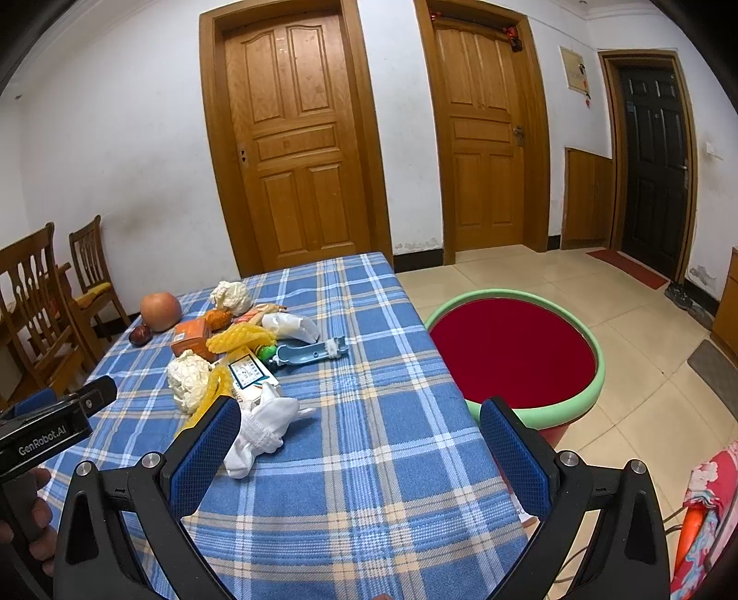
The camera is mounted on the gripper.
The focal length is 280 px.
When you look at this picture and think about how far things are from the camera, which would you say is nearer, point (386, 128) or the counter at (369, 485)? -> counter at (369, 485)
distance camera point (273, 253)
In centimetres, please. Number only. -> 187.7
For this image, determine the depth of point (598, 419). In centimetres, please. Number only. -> 66.8
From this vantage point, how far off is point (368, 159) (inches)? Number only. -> 58.0
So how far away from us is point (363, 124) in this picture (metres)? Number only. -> 1.350
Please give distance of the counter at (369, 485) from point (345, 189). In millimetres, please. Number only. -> 1824
